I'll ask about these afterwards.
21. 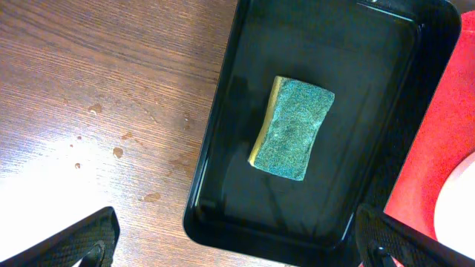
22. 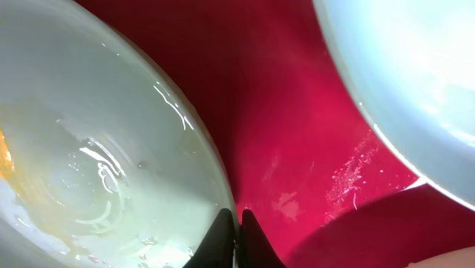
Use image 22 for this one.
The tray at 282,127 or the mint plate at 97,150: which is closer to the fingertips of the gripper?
tray
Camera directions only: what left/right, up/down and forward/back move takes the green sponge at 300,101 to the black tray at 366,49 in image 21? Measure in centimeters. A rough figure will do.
right: 7 / up: 6 / forward: 2
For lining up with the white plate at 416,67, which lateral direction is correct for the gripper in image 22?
right
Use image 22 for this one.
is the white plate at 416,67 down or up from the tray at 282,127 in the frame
up
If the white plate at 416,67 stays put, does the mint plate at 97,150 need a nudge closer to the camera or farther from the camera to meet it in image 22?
closer
